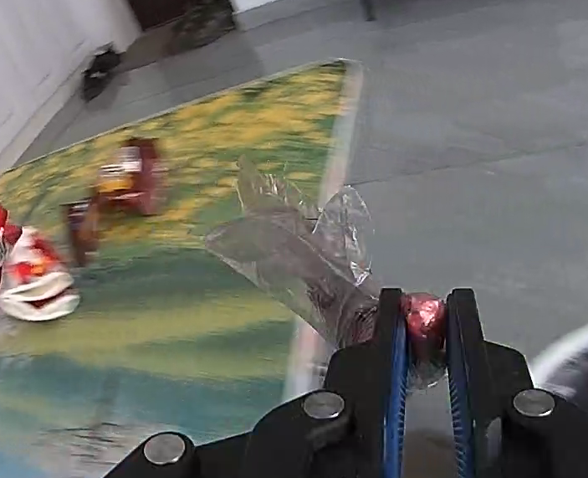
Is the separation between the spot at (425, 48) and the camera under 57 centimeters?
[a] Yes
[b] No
b
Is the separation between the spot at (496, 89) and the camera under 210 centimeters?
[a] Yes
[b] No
a
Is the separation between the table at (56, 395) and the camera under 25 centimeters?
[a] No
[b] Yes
a
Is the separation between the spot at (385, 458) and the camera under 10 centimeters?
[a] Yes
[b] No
a
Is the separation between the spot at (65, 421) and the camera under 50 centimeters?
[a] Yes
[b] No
a
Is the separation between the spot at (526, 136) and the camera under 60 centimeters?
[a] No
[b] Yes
a
